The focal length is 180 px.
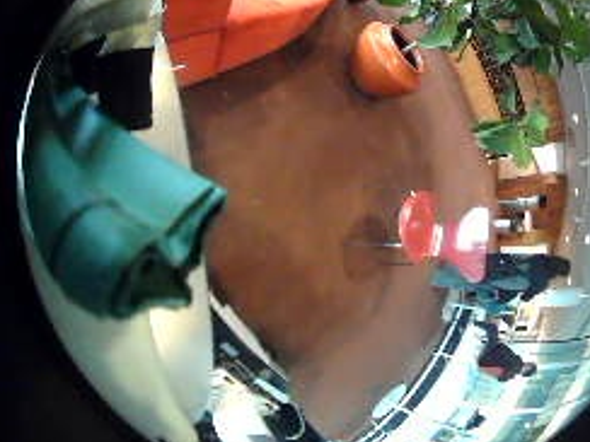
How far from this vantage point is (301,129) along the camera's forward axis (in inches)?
41.92

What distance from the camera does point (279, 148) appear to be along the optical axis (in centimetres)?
102.6

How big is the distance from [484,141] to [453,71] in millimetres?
4599

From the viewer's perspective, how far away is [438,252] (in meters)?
0.98

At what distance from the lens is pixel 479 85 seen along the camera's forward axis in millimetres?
1957

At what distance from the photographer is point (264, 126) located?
97.9 cm

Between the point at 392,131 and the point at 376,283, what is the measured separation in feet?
4.63

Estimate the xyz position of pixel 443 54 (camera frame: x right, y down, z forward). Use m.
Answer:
(3.689, -4.219, 2.260)

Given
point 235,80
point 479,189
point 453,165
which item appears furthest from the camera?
point 479,189

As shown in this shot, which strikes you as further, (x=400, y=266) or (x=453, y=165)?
(x=453, y=165)

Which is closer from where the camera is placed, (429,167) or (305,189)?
(305,189)

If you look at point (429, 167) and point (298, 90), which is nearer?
point (298, 90)

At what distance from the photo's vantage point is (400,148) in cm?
145.3

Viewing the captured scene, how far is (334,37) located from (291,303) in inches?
86.11

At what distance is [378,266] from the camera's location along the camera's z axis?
4.557 feet

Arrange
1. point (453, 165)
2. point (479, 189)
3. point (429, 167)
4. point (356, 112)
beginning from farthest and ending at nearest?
1. point (479, 189)
2. point (453, 165)
3. point (429, 167)
4. point (356, 112)

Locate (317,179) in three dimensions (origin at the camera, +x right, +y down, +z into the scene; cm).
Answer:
(14.2, -25.9, 113.6)

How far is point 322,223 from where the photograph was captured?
1.17m

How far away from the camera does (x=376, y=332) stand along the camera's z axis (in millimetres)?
1428

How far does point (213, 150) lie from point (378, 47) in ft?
4.05

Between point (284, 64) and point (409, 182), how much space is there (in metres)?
1.56

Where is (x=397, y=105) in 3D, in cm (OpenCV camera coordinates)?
(105.7, -121.0, 143.5)

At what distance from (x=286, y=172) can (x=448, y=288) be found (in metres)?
2.74
